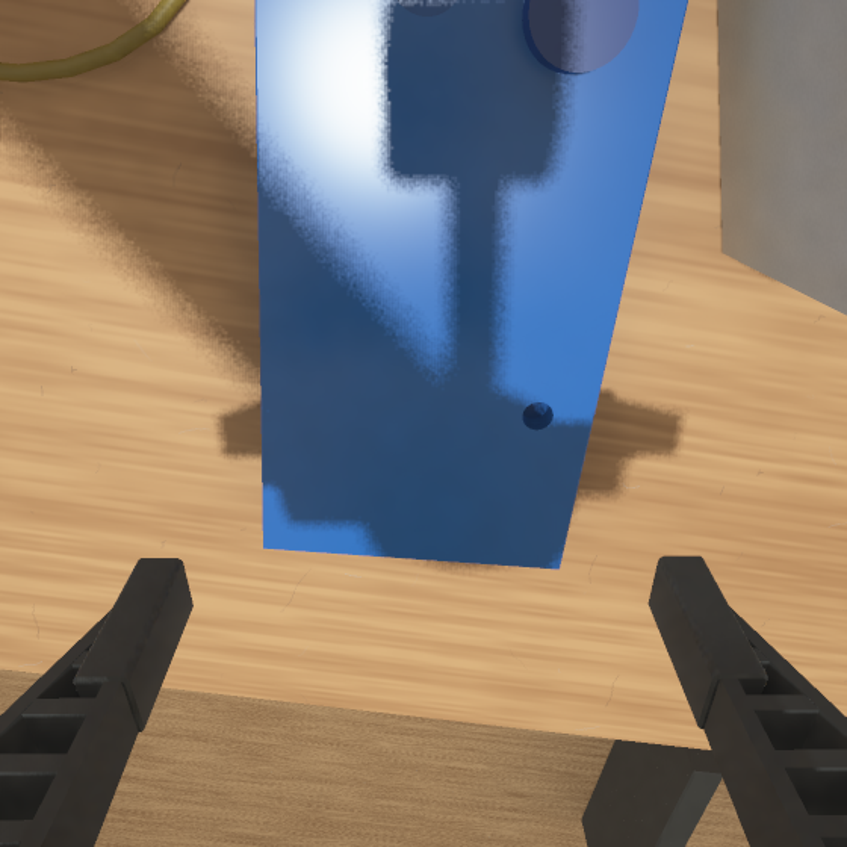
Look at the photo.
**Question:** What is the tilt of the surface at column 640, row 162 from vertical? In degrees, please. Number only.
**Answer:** 89

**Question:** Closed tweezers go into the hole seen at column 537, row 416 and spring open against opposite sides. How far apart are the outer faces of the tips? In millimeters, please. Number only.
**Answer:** 9

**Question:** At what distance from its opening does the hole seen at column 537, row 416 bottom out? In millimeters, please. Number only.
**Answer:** 8

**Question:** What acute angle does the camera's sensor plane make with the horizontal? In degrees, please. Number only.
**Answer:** 26

